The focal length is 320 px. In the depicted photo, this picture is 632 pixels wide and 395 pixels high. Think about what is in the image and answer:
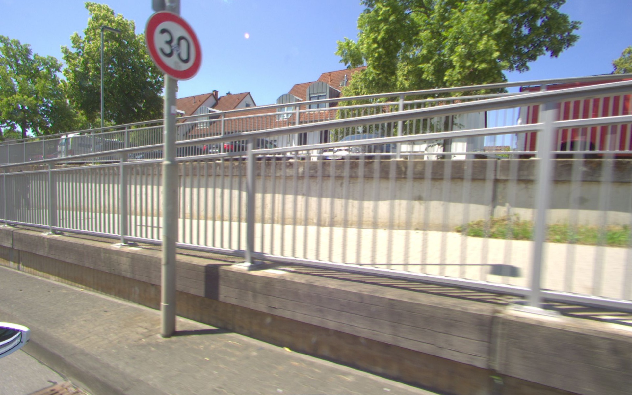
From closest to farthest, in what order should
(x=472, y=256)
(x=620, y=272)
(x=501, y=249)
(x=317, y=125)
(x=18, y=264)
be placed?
(x=317, y=125)
(x=620, y=272)
(x=472, y=256)
(x=501, y=249)
(x=18, y=264)

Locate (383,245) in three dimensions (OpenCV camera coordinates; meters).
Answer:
(1.01, 0.61, 4.89)

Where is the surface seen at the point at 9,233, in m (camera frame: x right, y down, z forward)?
(-6.23, 0.58, 6.56)

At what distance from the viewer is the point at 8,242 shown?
668cm

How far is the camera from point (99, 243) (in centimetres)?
465

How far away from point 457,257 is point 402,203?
7.91ft

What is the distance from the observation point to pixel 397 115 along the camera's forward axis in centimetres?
237

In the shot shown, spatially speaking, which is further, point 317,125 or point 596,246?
point 596,246

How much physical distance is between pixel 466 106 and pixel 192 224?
3.06 meters

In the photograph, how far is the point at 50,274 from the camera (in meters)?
5.78

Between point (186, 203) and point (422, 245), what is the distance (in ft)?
10.9

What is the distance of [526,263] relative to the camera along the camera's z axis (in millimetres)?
3666

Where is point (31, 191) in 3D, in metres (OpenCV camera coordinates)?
(-5.65, -0.22, 6.41)

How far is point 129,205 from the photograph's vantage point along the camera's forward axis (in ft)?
14.6

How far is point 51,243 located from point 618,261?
812 centimetres

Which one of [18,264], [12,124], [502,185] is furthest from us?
[12,124]

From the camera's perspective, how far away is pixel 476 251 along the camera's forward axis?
4359mm

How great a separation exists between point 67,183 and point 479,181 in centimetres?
725

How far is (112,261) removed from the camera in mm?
4408

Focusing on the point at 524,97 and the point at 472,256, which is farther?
the point at 472,256

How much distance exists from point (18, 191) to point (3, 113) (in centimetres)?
2427

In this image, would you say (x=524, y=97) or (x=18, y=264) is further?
(x=18, y=264)

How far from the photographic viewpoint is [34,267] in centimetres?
617
